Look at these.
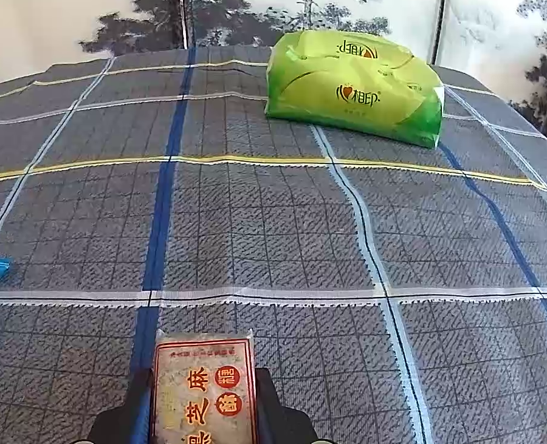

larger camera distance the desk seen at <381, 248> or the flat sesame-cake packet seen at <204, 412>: The desk
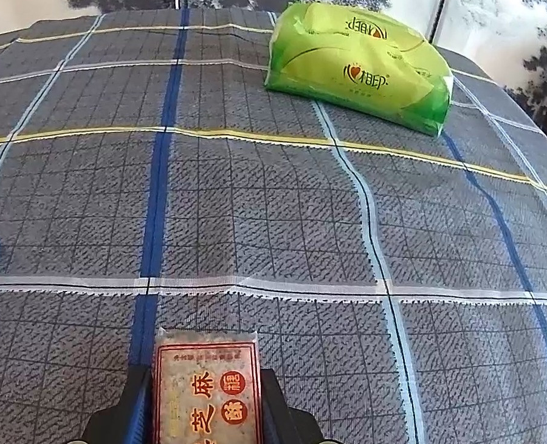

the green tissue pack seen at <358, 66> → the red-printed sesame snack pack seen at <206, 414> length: 9.0 inches
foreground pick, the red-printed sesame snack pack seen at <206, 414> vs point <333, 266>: The red-printed sesame snack pack seen at <206, 414>
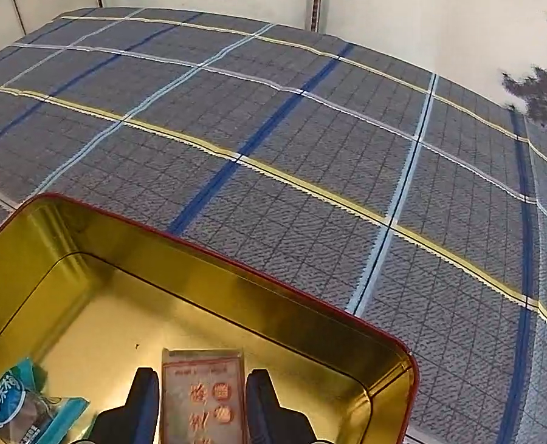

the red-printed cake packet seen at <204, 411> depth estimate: 3.9 inches
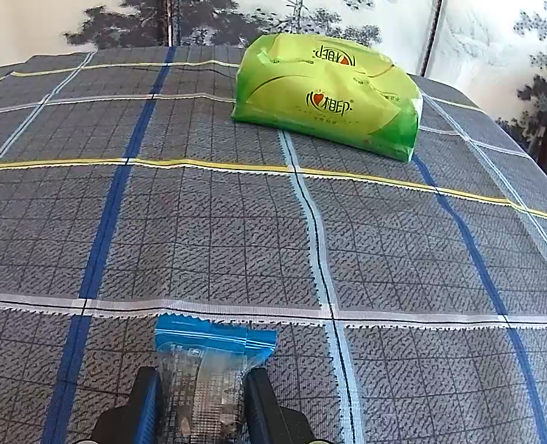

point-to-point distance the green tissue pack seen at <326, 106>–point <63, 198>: 6.9 inches
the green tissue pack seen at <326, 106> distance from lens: 9.7 inches
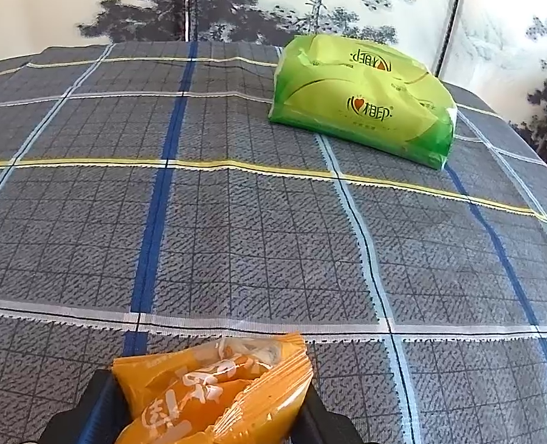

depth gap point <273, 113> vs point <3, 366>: 6.3 inches
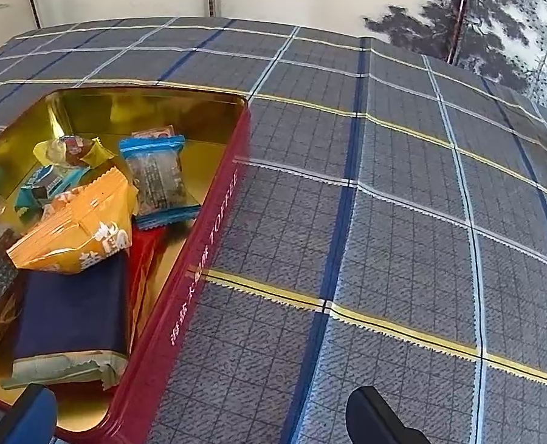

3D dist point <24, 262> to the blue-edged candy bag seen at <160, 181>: 3.9 inches
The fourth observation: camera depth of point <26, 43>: 19.8 inches
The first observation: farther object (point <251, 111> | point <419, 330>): Point <251, 111>
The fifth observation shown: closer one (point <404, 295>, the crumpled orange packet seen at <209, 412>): The crumpled orange packet seen at <209, 412>
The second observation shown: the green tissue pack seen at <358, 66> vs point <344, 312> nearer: Point <344, 312>
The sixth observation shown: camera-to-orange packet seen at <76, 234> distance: 5.8 inches
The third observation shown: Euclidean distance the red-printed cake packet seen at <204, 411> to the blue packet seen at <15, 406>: 3.0 inches
